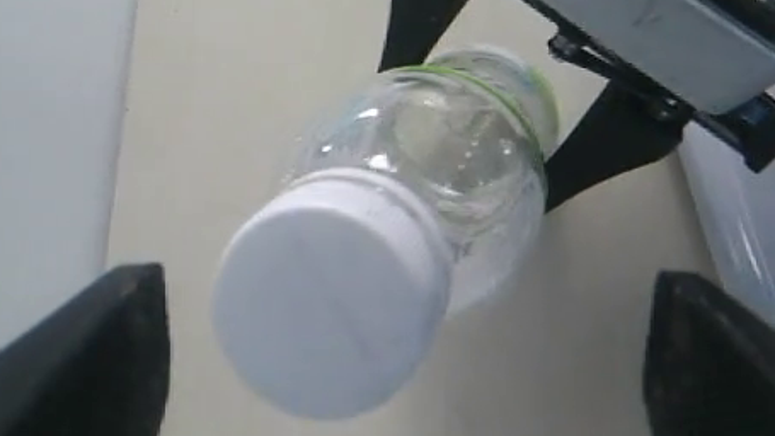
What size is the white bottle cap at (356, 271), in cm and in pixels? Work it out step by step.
True span ≈ 4.1 cm
Edges: (247, 381), (423, 205)
Span in pixels = √((423 − 247)² + (381 − 205)²) = 249 px
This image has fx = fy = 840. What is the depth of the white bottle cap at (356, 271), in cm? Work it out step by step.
Distance = focal length × true span / span in pixels = 840 × 4.1 / 249 = 13.8 cm
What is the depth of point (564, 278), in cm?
34.3
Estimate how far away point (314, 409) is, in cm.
13.4
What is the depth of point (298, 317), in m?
0.134
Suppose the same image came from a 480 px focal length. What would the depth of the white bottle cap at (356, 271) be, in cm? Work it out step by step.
Distance = focal length × true span / span in pixels = 480 × 4.1 / 249 = 7.9 cm
